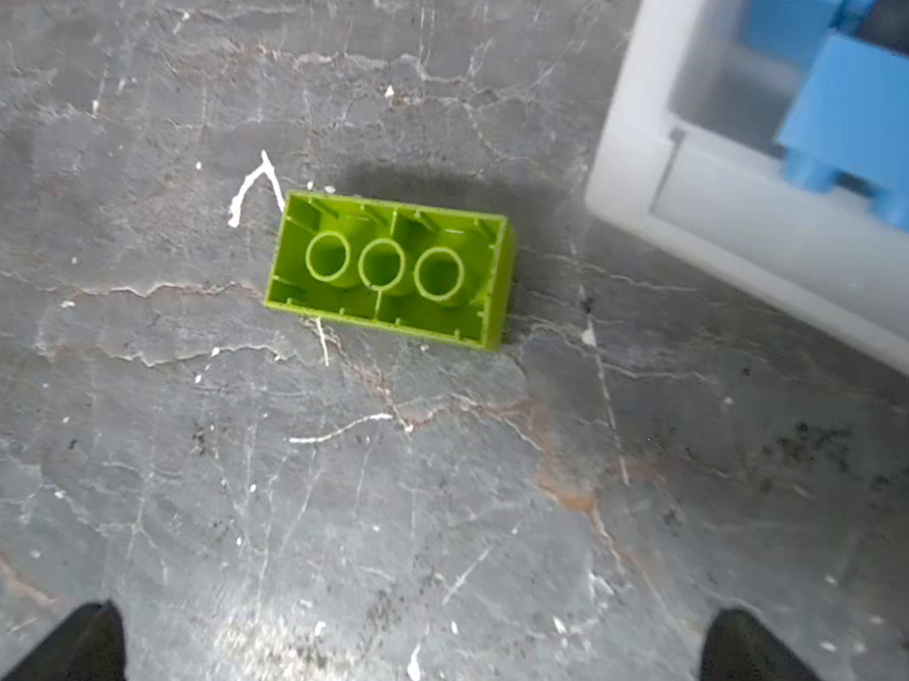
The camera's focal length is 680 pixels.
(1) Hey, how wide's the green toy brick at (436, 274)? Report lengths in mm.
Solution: 32 millimetres.
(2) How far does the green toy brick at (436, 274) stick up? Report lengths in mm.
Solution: 22 millimetres.
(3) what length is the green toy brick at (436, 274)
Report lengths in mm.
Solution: 66 millimetres.
